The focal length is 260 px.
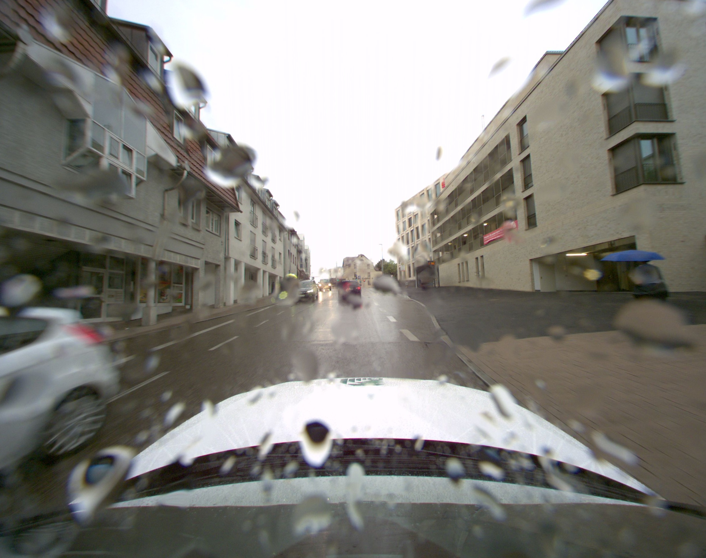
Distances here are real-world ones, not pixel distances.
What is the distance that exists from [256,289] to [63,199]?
20.4 m

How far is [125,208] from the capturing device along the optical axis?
935cm

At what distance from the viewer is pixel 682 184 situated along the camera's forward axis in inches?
462

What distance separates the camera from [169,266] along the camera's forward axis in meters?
14.7

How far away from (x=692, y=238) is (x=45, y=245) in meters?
25.0

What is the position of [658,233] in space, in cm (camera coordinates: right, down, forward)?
(1306, -190, 1147)

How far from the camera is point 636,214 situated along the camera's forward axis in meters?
12.0

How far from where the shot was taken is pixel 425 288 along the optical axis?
30370 millimetres

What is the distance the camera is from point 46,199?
23.0ft

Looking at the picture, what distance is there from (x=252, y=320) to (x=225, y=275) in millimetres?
8140

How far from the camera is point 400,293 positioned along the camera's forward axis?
25.0 metres

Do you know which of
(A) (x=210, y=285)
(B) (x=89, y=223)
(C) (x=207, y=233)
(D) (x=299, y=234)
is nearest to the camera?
(B) (x=89, y=223)

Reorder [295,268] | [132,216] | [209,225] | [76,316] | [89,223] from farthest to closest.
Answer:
[295,268] > [209,225] > [132,216] > [89,223] > [76,316]

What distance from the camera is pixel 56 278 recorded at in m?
9.50

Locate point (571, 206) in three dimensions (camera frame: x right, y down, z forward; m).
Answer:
(12.46, -4.10, 15.38)

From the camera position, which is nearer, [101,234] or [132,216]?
[101,234]

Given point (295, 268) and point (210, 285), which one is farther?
point (295, 268)

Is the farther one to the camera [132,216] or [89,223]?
[132,216]

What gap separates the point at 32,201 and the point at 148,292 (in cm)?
734

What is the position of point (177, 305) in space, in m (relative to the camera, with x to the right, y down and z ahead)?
(-10.42, 1.62, 15.28)

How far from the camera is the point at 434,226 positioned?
38.6 meters

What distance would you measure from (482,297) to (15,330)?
1785cm

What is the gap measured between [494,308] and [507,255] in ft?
42.1
